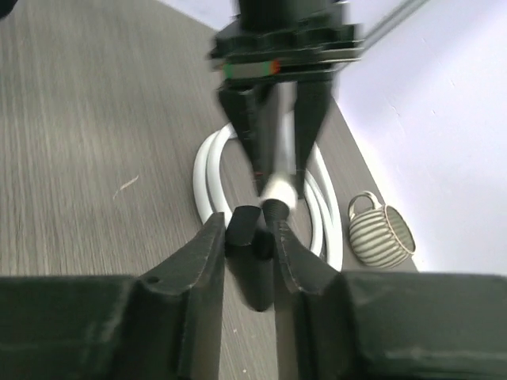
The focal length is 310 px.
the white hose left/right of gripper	Left
